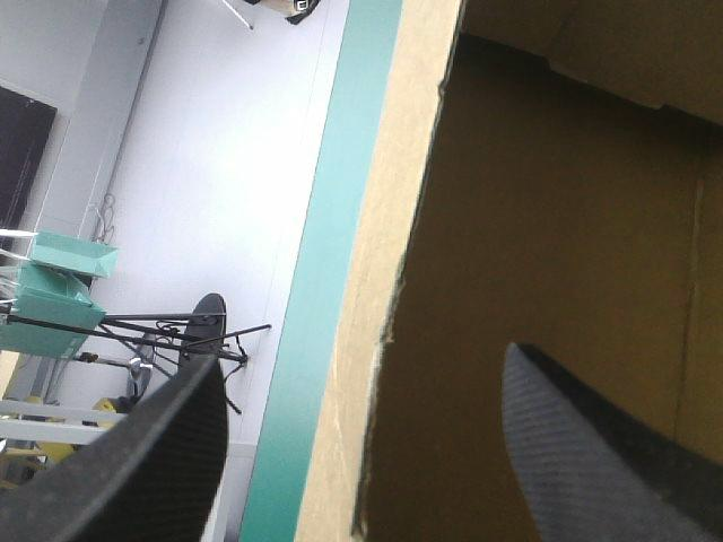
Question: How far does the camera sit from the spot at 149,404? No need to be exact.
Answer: roughly 0.1 m

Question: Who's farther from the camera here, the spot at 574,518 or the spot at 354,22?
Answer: the spot at 354,22

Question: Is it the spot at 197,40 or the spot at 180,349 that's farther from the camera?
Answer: the spot at 197,40

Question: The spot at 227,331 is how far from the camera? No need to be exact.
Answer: roughly 3.3 m

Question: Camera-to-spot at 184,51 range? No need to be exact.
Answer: roughly 5.4 m

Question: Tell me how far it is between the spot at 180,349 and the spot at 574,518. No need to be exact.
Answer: roughly 3.5 m

